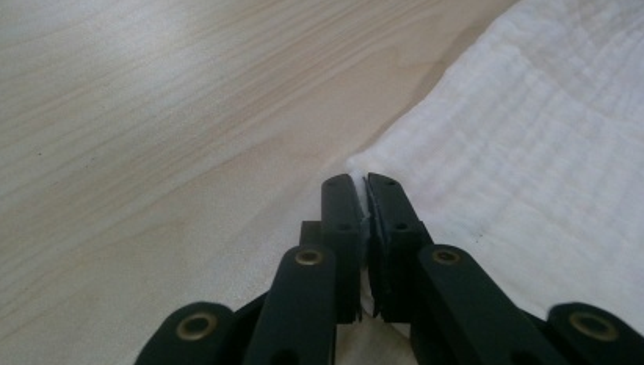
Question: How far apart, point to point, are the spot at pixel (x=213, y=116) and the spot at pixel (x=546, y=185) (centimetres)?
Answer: I'd say 12.3 cm.

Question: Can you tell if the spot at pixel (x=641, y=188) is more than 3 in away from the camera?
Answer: yes

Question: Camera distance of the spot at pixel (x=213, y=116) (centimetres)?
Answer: The spot at pixel (x=213, y=116) sits about 13.3 cm away.

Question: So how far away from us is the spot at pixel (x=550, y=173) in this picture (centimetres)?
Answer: 11.8 cm, roughly.

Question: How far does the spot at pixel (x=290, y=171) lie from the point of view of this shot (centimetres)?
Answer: Estimated at 12.5 cm.

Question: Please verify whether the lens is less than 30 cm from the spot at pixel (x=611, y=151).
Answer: yes

